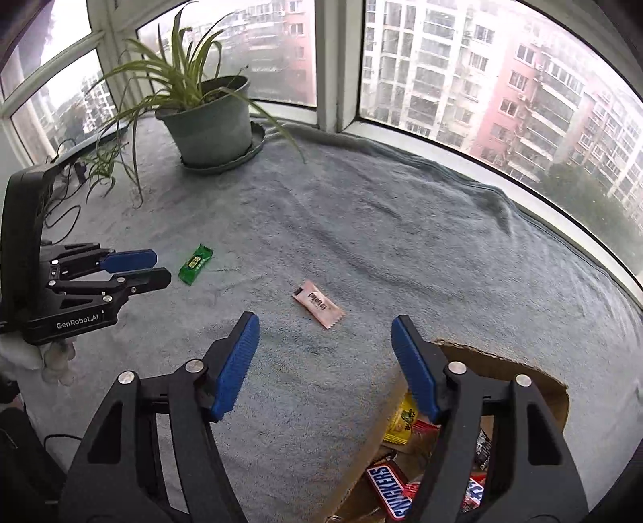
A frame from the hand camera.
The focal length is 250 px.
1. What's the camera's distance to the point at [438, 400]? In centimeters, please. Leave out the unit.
6.1
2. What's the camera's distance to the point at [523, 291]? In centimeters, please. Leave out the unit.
23.0
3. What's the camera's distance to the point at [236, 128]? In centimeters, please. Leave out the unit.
31.4
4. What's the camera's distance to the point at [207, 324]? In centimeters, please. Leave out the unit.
21.9
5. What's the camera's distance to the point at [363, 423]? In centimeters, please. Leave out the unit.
17.1
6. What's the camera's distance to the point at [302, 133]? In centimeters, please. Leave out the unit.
38.4
